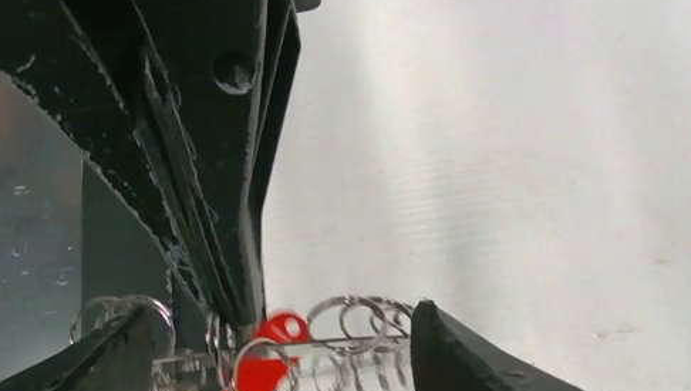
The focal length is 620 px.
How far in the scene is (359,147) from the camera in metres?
0.406

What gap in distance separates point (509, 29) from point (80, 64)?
14.16 inches

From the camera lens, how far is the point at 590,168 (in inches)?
14.98

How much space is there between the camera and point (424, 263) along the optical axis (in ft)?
1.233

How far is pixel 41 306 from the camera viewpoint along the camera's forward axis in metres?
0.403

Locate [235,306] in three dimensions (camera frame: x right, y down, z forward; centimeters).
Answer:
(-3.0, 3.0, 16.1)

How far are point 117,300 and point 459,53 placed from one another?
0.279 meters

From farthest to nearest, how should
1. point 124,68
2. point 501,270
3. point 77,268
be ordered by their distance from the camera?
1. point 77,268
2. point 501,270
3. point 124,68

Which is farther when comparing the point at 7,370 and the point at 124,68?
the point at 7,370

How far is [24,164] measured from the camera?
441 millimetres

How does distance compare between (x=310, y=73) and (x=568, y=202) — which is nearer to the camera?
(x=568, y=202)

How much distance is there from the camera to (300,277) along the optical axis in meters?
0.384

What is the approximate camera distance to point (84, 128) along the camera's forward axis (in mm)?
115

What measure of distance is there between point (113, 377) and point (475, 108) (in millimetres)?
332

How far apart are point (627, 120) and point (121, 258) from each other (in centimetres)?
33.1

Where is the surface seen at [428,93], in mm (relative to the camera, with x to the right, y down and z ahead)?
(52, -65, 411)

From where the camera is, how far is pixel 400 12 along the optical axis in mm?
433

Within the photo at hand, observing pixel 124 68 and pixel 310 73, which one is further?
pixel 310 73

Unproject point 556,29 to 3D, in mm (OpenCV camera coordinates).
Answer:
(132, -104, 412)

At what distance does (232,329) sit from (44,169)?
0.333 metres

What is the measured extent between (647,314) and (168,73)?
326 millimetres

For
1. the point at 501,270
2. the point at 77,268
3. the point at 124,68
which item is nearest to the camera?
the point at 124,68

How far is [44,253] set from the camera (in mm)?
415
